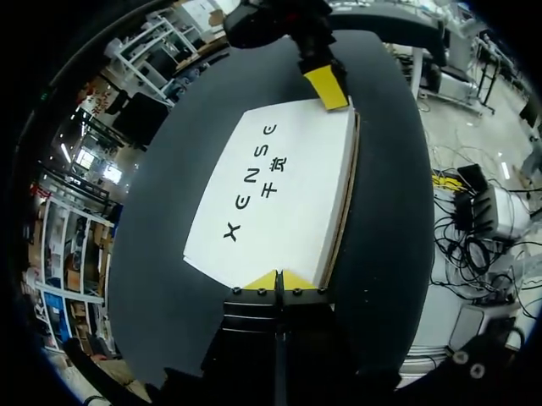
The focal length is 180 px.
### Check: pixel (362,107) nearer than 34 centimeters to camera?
yes

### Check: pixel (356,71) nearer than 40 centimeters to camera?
yes

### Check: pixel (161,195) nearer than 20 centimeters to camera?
no

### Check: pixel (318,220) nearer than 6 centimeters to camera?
no

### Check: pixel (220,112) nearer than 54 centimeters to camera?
yes

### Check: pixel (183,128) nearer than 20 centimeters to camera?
no

